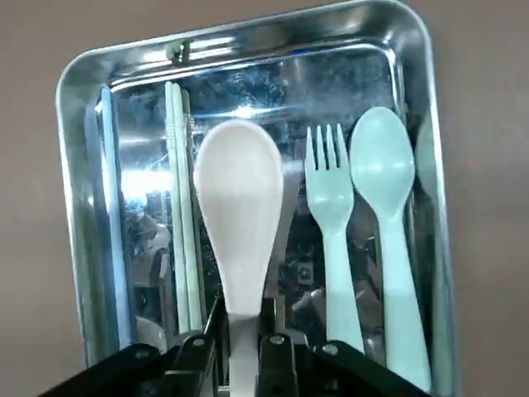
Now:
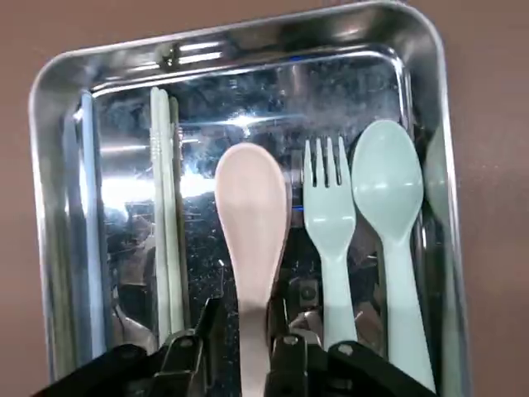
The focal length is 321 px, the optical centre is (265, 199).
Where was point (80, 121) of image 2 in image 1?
[100, 114]
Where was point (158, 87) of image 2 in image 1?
[171, 81]
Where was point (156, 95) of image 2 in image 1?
[170, 88]
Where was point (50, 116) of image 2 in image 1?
[74, 109]
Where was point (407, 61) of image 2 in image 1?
[398, 52]
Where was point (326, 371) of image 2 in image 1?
on the gripper
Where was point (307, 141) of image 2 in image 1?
[308, 128]
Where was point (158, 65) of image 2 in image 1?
[170, 61]
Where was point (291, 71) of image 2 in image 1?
[293, 64]
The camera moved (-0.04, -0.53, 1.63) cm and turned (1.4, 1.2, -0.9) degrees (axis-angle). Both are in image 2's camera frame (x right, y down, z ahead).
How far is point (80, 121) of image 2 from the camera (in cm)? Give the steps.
Match in image 1: (100, 114)
Lens distortion: small
With the camera's turn undone = (100, 114) rotated by (-1.4, -1.2, 0.9) degrees = (94, 119)
Disparity in x = 94 - 80 = 14 px
Pixels from centre = 94 - 265 = -171 px
Depth = (focal length * move right - pixels from centre * move ahead) / disparity = (321 * (-0.04) - (-171) * 1.63) / 14 = (-12.84 - (-278.73)) / 14 = 265.89 / 14 = 19.0 cm
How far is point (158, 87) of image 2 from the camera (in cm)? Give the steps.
Match in image 1: (171, 81)
Lens distortion: small
With the camera's turn undone = (171, 81) rotated by (-1.4, -1.2, 0.9) degrees = (166, 88)
Disparity in x = 166 - 158 = 8 px, too small to triangulate
Estimated depth: about 17.8 cm
